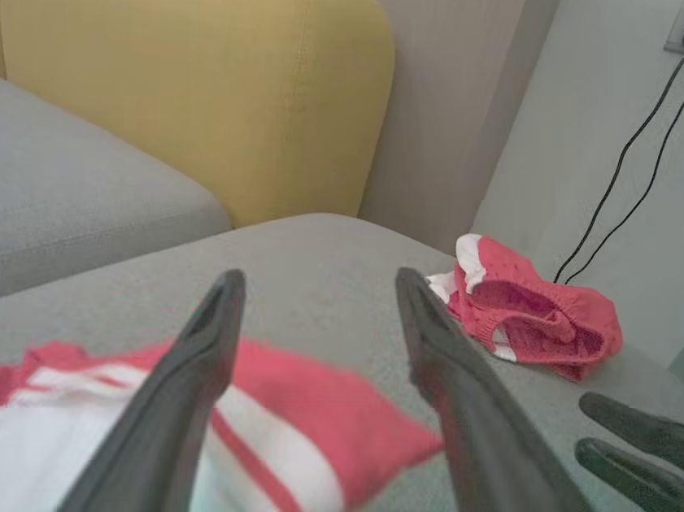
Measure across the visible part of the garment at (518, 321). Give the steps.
Physical size ≈ 7.0 cm
Opposite edges: (501, 357), (541, 278)
Size in pixels = sqrt((541 - 501)^2 + (357 - 278)^2) = 89 px
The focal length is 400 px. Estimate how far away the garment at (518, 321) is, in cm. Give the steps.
Depth = focal length * physical size / size in pixels = 400 * 7.0 / 89 = 31.5 cm
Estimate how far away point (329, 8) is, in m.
0.543
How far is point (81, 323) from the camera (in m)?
0.271
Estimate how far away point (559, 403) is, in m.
0.289
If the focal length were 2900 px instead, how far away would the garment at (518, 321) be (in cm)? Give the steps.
Depth = focal length * physical size / size in pixels = 2900 * 7.0 / 89 = 228.1 cm
